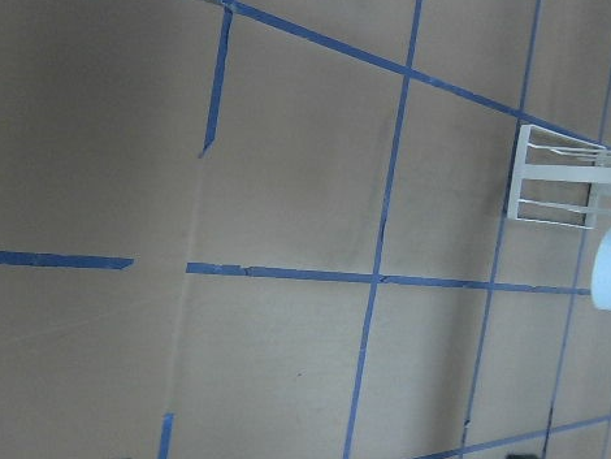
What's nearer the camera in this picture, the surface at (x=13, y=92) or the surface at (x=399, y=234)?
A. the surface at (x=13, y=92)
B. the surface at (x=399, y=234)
A
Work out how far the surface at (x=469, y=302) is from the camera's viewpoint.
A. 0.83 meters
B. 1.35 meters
A
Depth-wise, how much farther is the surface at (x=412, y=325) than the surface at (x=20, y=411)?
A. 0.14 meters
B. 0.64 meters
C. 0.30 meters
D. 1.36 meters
C
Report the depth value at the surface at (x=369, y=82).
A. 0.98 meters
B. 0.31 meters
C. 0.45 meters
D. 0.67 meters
D
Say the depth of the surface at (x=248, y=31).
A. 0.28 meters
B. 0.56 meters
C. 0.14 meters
B
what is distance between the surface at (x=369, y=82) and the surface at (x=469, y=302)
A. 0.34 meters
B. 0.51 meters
A
